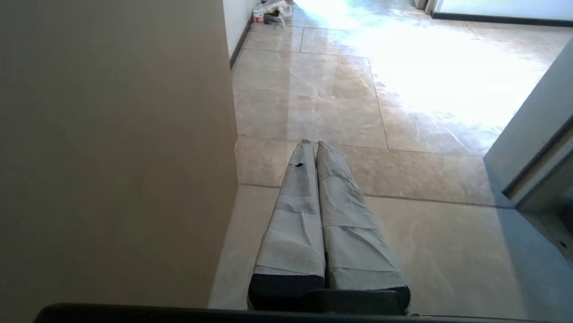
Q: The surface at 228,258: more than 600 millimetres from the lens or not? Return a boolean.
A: True
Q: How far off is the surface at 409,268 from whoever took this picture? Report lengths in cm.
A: 81.3 centimetres.
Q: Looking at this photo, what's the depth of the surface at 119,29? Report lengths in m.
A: It's roughly 0.314 metres from the lens.
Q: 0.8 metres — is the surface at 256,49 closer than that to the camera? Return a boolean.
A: False
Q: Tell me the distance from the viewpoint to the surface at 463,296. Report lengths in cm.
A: 76.0 centimetres or so.
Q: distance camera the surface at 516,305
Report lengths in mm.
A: Its depth is about 750 millimetres.
